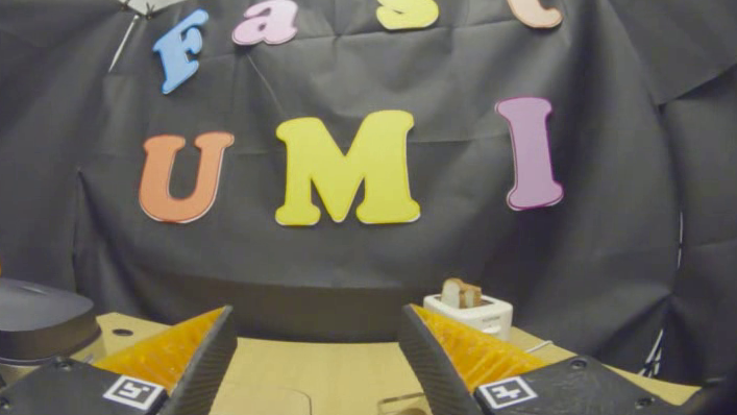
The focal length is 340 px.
- Distance of the spot at pixel column 373, row 42 from the lens?
- It's about 87.3 cm away.
- Distance of the spot at pixel column 557, row 32 from the lens?
- It's about 76.2 cm away.
- Distance of the spot at pixel column 105, row 396 from the lens?
- It's about 5.7 cm away.
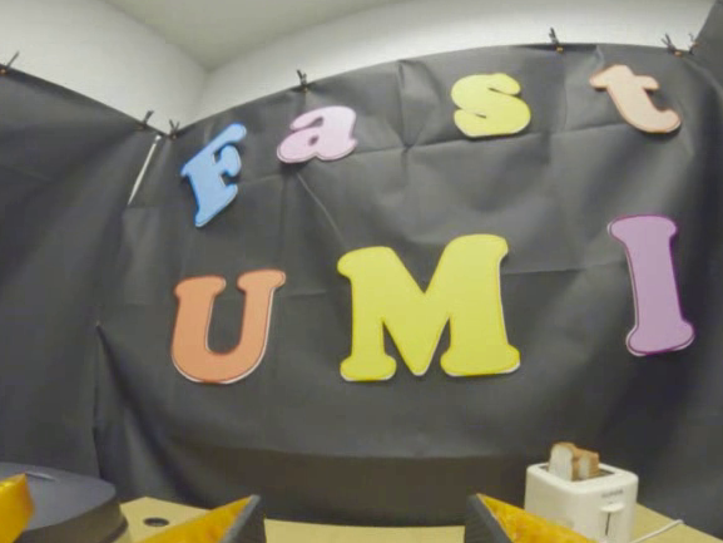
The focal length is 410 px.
- Distance of the spot at pixel column 328, row 168 from the lens?
- It's about 104.1 cm away.
- Distance of the spot at pixel column 189, row 161 from the lens?
- It's about 131.3 cm away.
- Distance of the spot at pixel column 678, row 531 from the lens?
- It's about 39.4 cm away.
